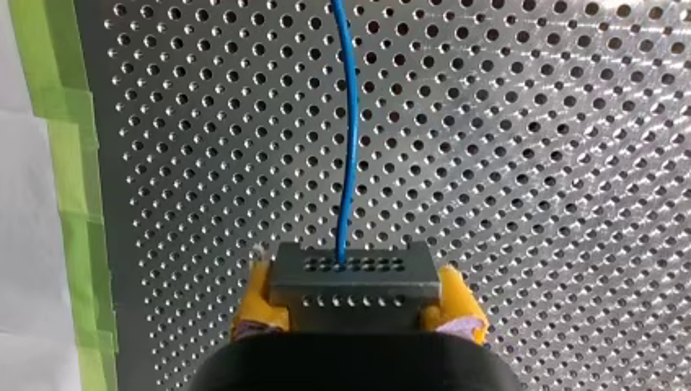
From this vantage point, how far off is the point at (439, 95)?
35.0 cm or so.
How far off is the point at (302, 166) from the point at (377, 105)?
It's about 7.6 cm.
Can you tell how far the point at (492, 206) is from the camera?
Depth: 38.3 cm.
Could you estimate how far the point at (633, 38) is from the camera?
I'd estimate 32.3 cm.
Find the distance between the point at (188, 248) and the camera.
Estimated at 43.2 cm.
